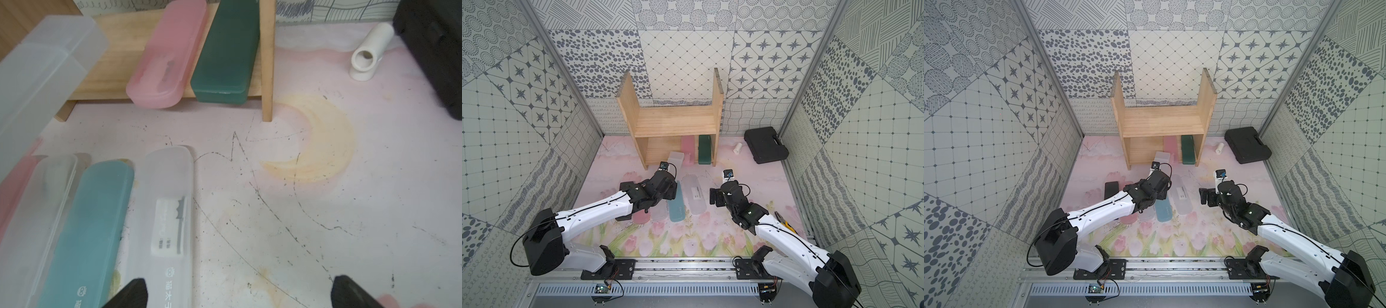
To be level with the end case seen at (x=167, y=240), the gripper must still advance 12cm.
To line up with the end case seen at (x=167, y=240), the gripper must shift left.
